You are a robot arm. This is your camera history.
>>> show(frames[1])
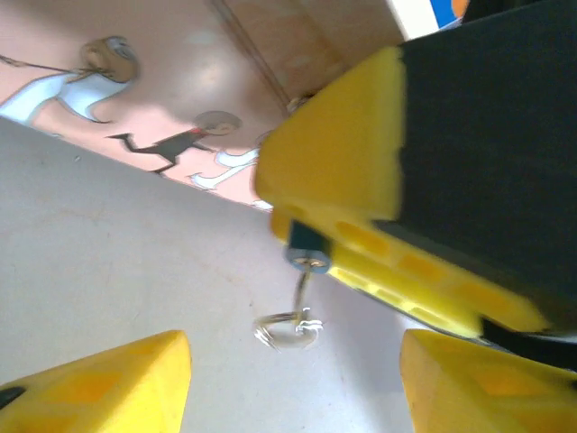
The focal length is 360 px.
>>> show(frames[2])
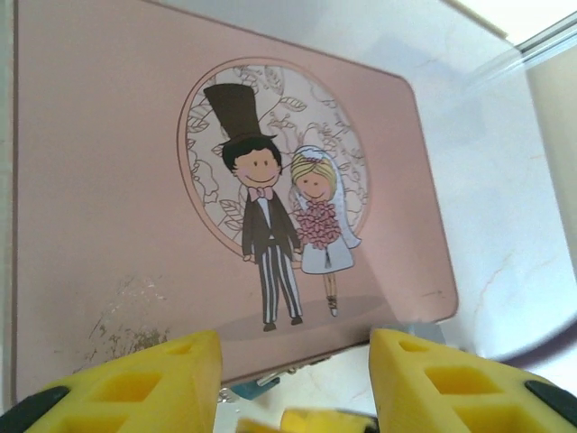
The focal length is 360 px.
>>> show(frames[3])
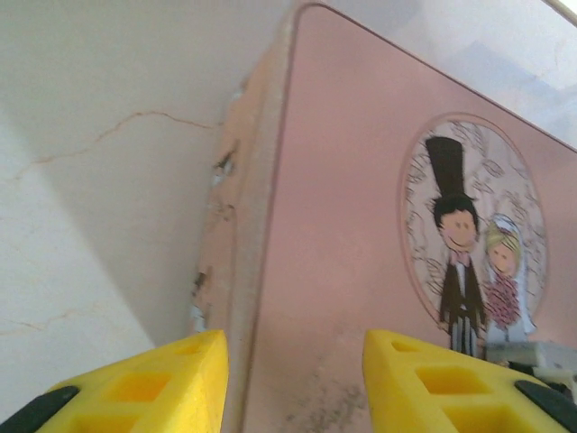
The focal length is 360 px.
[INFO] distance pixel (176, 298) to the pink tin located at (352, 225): 10.2 cm.
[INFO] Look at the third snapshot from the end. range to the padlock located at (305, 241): 7.9 cm.
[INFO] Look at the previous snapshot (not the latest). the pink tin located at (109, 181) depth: 13.7 cm.
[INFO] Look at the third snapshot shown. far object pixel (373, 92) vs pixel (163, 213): Pixel (163, 213).
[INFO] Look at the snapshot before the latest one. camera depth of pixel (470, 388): 7.0 cm.
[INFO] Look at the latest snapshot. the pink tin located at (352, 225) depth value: 13.4 cm.
